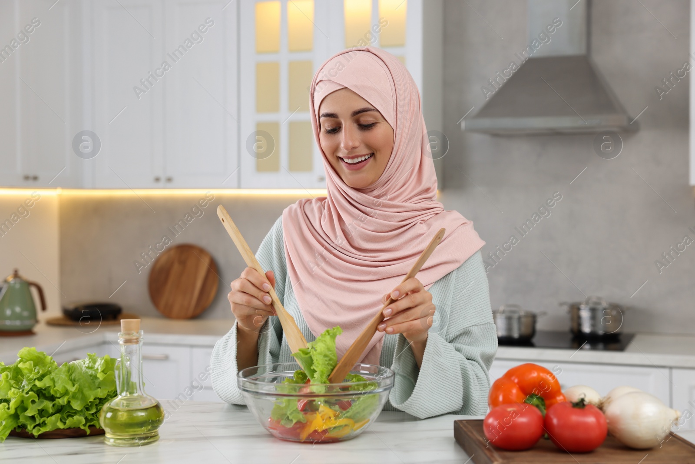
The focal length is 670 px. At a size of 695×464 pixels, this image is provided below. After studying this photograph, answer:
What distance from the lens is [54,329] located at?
9.79 feet

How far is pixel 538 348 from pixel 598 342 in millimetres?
275

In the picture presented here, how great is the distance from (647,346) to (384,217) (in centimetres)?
158

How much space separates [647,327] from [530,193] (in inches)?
29.2

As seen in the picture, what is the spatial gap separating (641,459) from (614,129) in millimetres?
2102

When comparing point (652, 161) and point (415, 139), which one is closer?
point (415, 139)

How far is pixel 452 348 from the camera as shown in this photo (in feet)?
4.03

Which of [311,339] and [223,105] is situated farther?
[223,105]

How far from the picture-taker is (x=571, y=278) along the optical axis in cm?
292

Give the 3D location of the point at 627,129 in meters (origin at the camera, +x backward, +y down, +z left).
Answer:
(-2.73, -0.42, -1.13)

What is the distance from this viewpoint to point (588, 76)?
2.70 m

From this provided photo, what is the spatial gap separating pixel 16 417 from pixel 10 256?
2.43 metres

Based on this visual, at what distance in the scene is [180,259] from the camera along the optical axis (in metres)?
3.32

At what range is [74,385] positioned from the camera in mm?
1002

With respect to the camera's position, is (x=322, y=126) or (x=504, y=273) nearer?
(x=322, y=126)

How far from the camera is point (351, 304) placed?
1.36m

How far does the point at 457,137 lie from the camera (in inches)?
120

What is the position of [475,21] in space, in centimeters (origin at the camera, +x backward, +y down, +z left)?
(-302, -94, -58)

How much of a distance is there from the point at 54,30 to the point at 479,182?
79.3 inches

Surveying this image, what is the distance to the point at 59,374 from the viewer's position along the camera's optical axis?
1011 mm

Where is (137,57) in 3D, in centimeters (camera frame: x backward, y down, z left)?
(-303, -78, 94)
